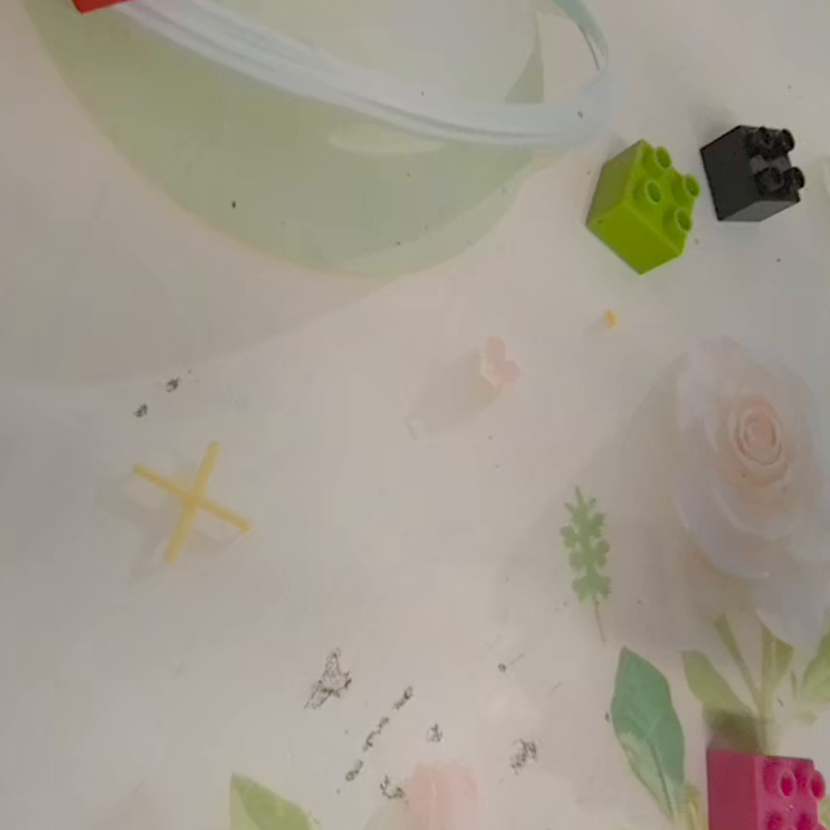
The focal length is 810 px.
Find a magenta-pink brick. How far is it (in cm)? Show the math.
Pixel: (764, 795)
Opposite edges: (708, 806), (818, 806)
Size in the image = 818 - 708 = 110 px
Actual size ≈ 3.7 cm
Distance = focal length · actual size / size in the image = 810 · 3.7 / 110 = 27.2 cm
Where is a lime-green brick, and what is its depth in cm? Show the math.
Pixel: (644, 200)
Opposite edges: (603, 167), (685, 242)
Size in the image = √((685 - 603)² + (242 - 167)²) = 111 px
Actual size ≈ 4.1 cm
Distance = focal length · actual size / size in the image = 810 · 4.1 / 111 = 29.9 cm
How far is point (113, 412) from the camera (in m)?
0.21
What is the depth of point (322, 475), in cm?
23.2
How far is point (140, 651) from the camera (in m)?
0.20
